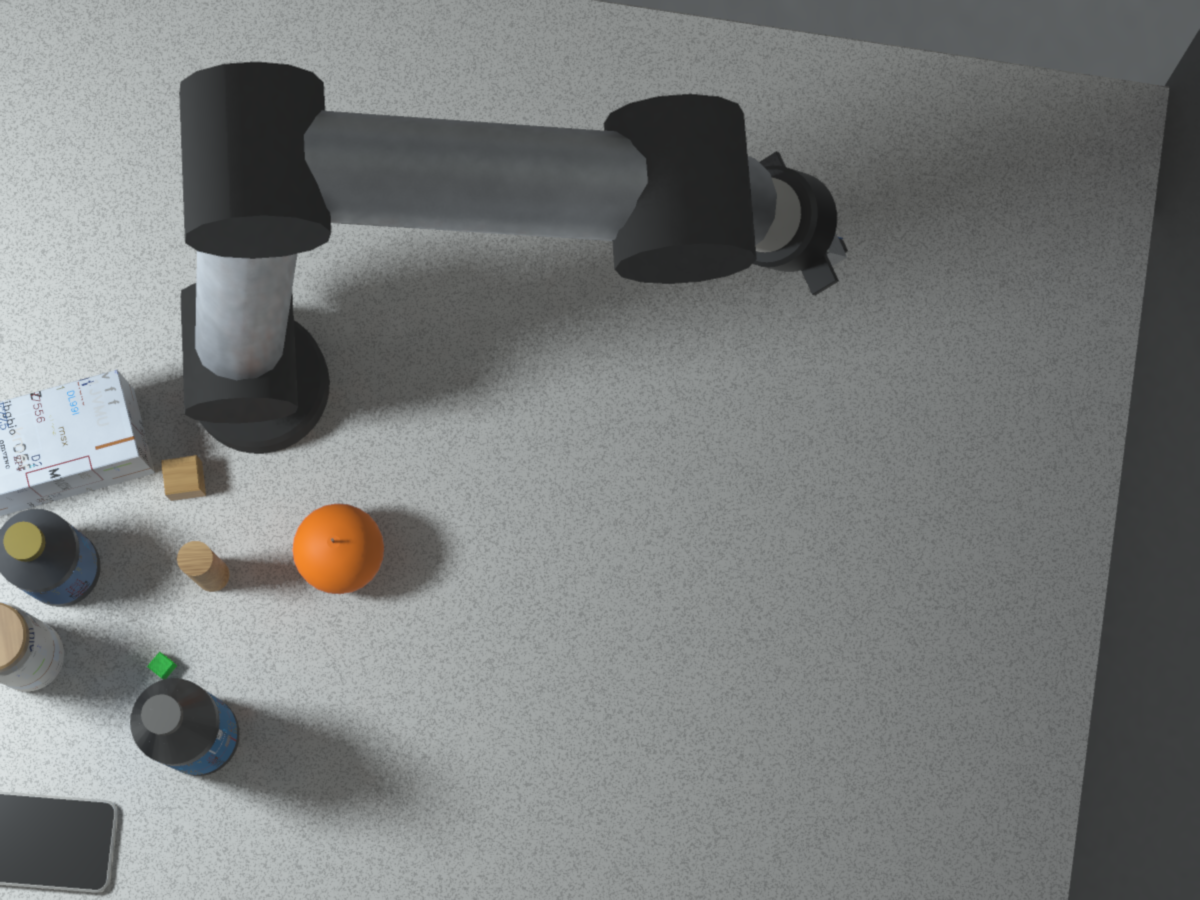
Operator: Tell me which of the surface at x=485, y=185 and the surface at x=472, y=241 sits nearer to the lens.
Robot: Looks like the surface at x=485, y=185.
Operator: If I drew a straight line from the cube near x=162, y=665 to the bottle near x=48, y=558, how long would it be?
Robot: 0.5 ft
Operator: What's the distance to the surface at x=619, y=361 from the camera position?
Robot: That's 7.0 ft.
Operator: What is the distance between the surface at x=472, y=241 and the surface at x=485, y=185, measured point to point?
Robot: Roughly 2.0 ft.
